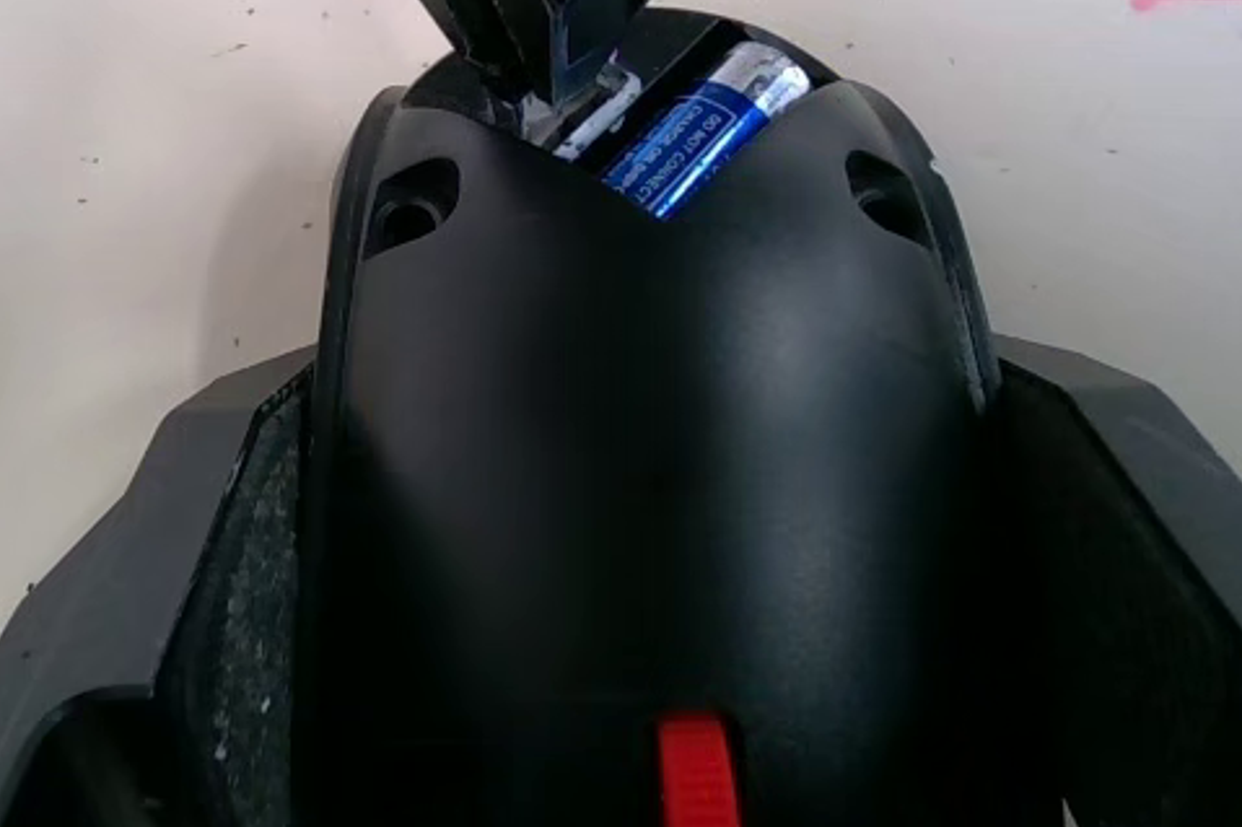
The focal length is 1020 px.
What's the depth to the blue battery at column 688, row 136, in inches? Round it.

around 4 in

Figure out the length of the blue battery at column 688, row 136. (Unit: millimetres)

around 21 mm

